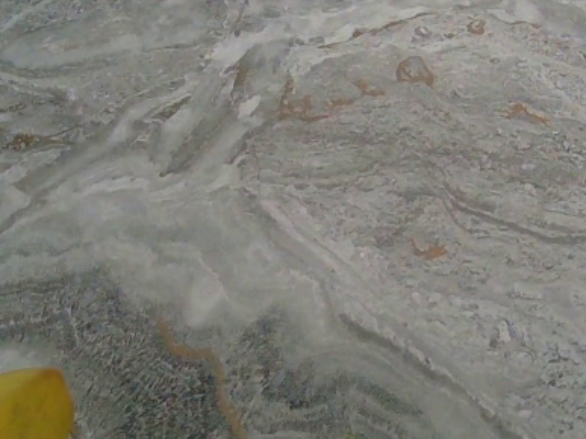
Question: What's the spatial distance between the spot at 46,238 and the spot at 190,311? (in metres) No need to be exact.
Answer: 0.06 m

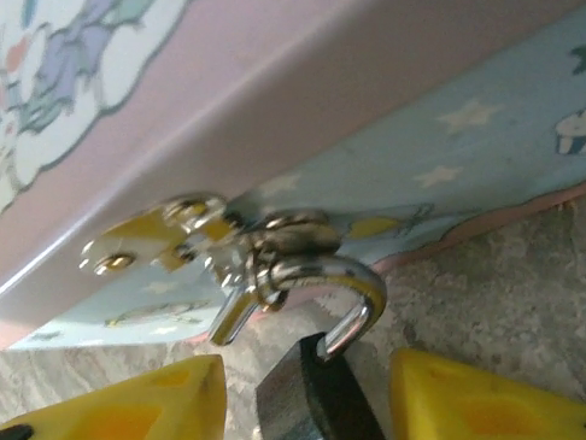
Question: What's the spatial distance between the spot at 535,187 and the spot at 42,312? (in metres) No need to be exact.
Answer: 0.08 m

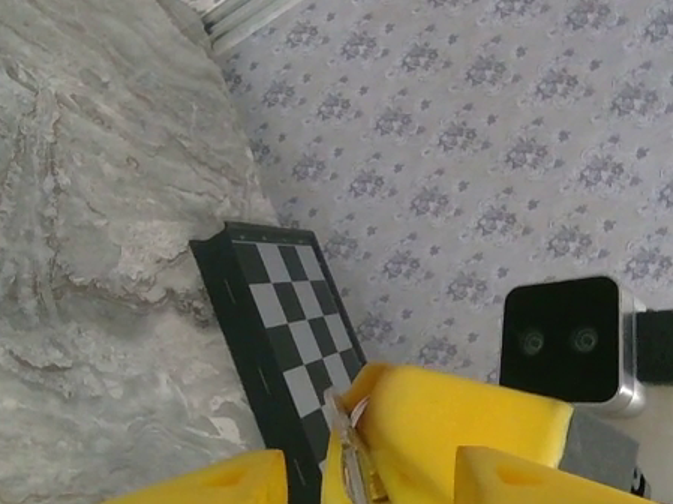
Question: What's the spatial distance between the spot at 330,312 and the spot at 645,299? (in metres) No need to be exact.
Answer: 0.34 m

